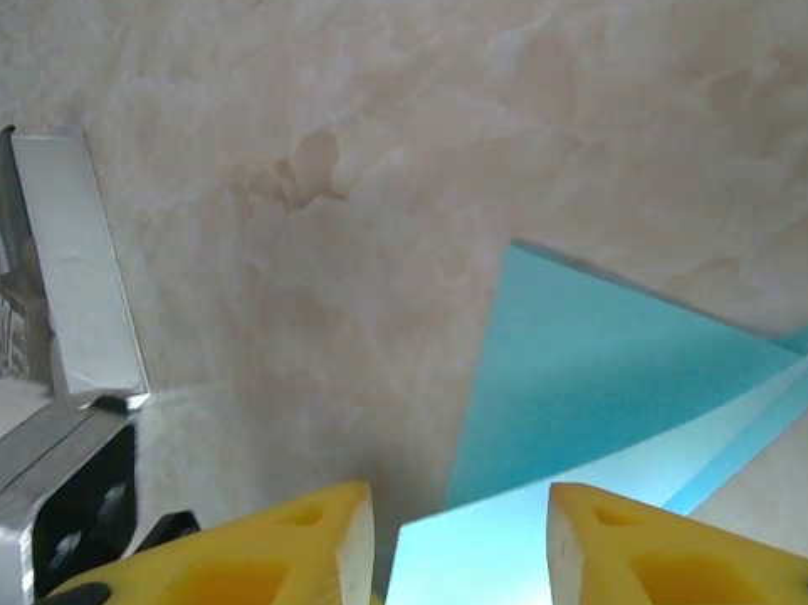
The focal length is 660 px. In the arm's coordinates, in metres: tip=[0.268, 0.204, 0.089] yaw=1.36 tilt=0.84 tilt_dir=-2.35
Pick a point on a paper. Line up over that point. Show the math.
Paper: pixel (608, 378)
Going straight down, the gripper lands at: (682, 416)
Error right in the image ≈ -0.022 m
Error up in the image ≈ 0.004 m
Image right, in the arm's axes = (cos(yaw), sin(yaw)) = (cos(1.36), sin(1.36)) = (0.209, 0.978)
Image up, in the arm's axes = (-sin(yaw), cos(yaw)) = (-0.978, 0.209)
Move = error right × image right + error up × image up = -0.022 × (0.209, 0.978) + 0.004 × (-0.978, 0.209) = (-0.009, -0.021) m
New position = tip + move = (0.268, 0.204) + (-0.009, -0.021) = (0.259, 0.183) m
Length of the move = √((-0.009)² + (-0.021)²) = 0.023 m
Lined up before the move (within 0.02 m)? 0.023 ≥ 0.02, so no
